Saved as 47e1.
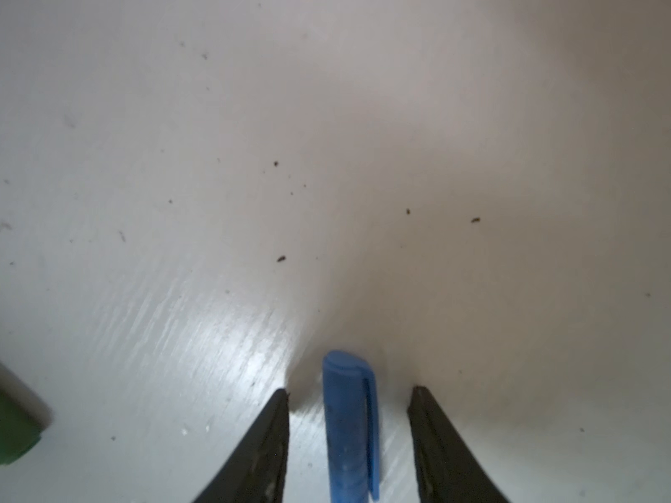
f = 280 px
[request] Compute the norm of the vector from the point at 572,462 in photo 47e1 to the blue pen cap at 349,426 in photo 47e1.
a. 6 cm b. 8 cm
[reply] b. 8 cm
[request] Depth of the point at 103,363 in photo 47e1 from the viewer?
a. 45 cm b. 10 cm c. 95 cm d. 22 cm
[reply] b. 10 cm
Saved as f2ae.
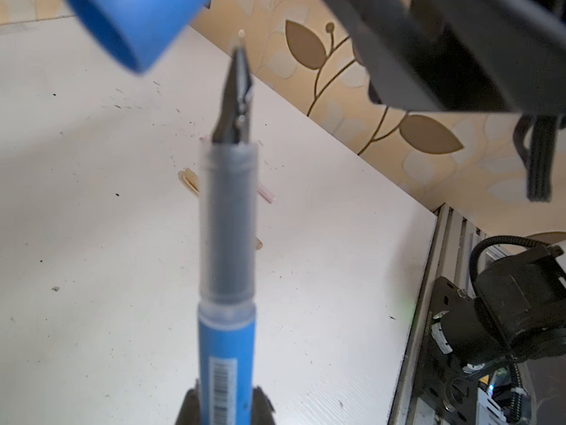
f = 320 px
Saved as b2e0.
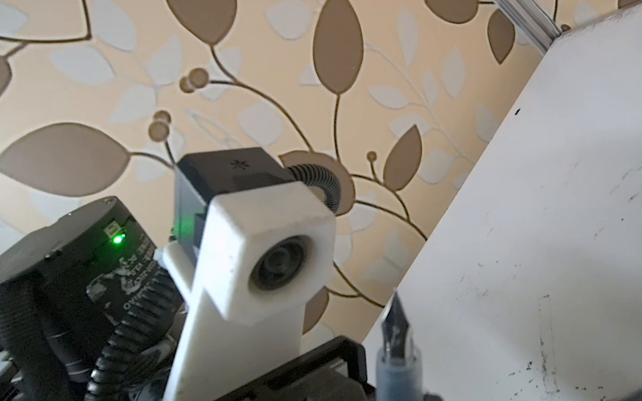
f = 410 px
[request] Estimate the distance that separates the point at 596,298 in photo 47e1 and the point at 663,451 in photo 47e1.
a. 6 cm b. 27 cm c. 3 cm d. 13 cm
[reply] a. 6 cm
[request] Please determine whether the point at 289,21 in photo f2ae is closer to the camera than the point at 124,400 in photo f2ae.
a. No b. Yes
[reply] a. No
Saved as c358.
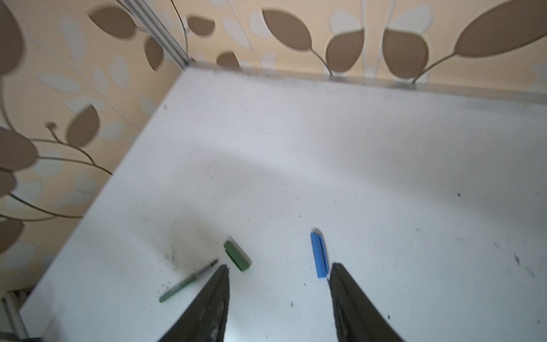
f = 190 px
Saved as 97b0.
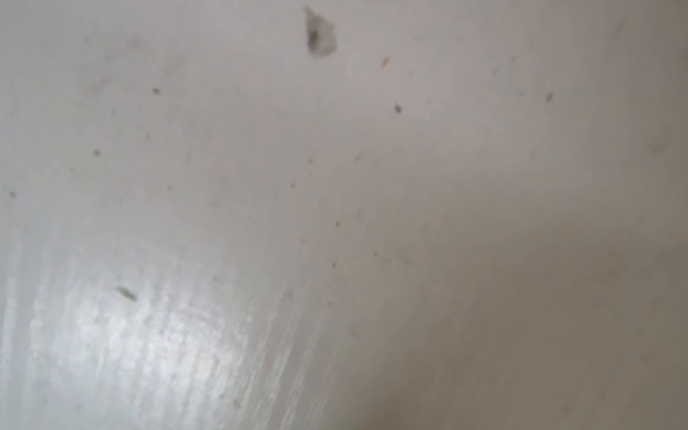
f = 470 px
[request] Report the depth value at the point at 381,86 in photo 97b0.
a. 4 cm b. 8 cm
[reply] b. 8 cm
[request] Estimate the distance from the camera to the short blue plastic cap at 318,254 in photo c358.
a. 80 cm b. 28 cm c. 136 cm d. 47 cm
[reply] b. 28 cm
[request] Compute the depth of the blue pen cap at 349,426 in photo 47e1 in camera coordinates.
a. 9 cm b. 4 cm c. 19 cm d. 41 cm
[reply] a. 9 cm
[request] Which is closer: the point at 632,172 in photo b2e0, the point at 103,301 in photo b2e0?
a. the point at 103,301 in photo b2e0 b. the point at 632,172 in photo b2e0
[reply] a. the point at 103,301 in photo b2e0
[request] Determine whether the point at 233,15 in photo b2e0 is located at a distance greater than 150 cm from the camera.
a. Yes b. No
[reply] b. No
